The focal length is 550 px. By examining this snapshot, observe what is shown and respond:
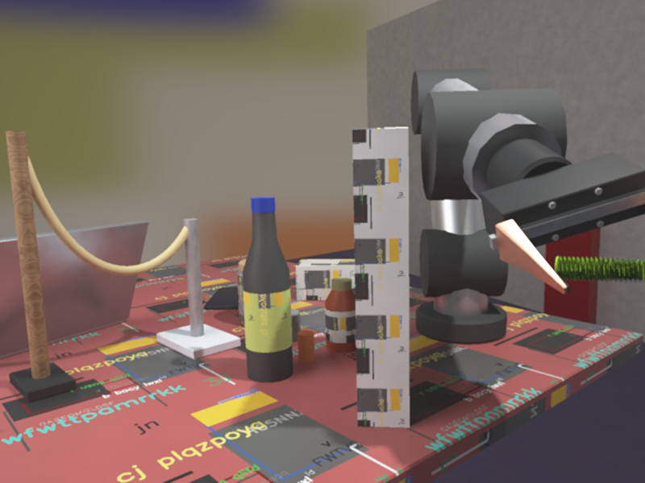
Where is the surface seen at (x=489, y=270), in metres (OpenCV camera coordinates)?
(0.247, 0.043, 0.817)

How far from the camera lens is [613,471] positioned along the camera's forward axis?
2032mm

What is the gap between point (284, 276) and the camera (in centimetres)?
69.0

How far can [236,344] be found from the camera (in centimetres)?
83.1

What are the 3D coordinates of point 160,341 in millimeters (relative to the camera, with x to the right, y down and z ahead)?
(-250, 155, 858)

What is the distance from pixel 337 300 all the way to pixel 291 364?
0.122 metres

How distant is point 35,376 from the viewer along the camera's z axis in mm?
691

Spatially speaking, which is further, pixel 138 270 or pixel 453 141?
pixel 138 270

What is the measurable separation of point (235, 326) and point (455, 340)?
36.4 cm

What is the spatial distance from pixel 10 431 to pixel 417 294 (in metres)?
0.758

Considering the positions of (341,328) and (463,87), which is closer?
(463,87)

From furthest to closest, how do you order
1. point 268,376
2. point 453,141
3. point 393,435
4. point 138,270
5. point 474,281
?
point 474,281, point 138,270, point 268,376, point 393,435, point 453,141

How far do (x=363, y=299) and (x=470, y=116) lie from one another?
8.00 inches

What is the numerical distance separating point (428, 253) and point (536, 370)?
0.219 m

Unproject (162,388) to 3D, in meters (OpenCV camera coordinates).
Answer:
(-0.199, 0.183, 0.689)

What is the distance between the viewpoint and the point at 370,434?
22.08 inches

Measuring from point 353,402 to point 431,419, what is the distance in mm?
93

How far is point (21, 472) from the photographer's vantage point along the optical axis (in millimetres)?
507

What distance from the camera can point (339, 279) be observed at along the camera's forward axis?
80.8 centimetres

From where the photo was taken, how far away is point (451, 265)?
819 millimetres

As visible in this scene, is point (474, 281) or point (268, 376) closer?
point (268, 376)

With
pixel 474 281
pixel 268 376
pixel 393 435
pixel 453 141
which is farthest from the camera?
pixel 474 281

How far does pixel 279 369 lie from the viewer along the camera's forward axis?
2.293ft
